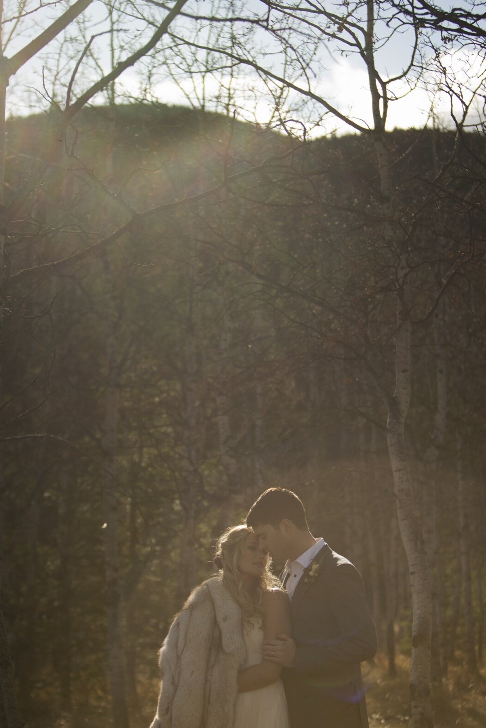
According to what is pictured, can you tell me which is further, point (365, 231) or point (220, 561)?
point (365, 231)

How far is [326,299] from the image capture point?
8.17 m

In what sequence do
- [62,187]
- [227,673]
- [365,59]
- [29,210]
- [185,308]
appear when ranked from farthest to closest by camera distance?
[185,308] → [62,187] → [365,59] → [29,210] → [227,673]

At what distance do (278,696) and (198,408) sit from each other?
10.7 m

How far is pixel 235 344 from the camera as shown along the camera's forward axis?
1164 centimetres

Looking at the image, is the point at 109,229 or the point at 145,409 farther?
the point at 145,409

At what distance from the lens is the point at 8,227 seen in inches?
179

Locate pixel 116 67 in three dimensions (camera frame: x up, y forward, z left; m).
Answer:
(1.62, 4.31, 0.69)

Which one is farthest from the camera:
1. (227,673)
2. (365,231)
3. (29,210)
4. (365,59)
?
(365,231)

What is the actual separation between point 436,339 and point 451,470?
7778mm

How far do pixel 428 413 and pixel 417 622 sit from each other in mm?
11625

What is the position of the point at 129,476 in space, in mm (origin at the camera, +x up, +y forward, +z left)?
(-2385, 16436, 2411)

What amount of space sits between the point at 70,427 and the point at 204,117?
8183mm

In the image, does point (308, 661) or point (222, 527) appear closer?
point (308, 661)

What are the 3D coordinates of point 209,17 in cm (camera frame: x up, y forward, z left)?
(209, 476, 20)

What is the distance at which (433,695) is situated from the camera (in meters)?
13.0

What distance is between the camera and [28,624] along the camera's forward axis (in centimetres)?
1386

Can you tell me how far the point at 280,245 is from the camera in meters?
9.94

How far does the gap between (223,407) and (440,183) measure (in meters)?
5.60

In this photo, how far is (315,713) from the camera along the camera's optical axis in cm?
371

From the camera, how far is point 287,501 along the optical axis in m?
4.14

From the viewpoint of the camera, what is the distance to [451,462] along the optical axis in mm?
18529

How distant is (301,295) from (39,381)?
9.28 meters
